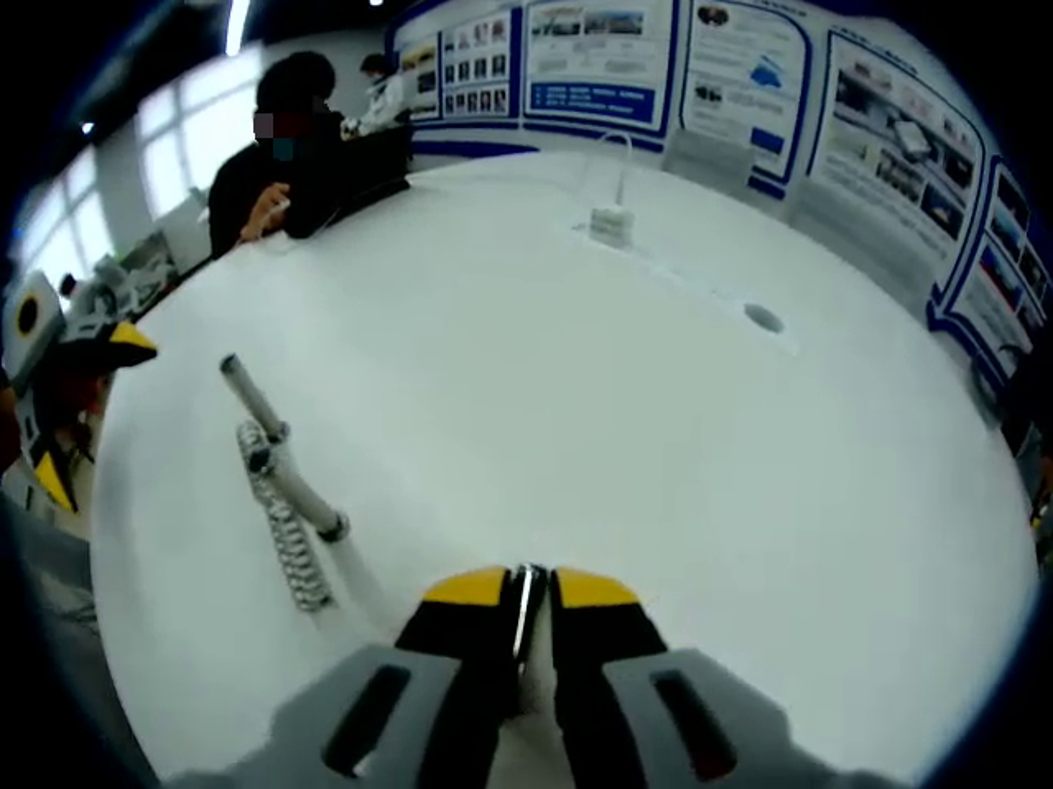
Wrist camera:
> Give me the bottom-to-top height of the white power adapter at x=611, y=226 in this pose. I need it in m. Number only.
0.040
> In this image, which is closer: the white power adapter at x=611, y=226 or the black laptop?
white power adapter
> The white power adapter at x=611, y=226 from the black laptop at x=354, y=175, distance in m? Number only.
0.400
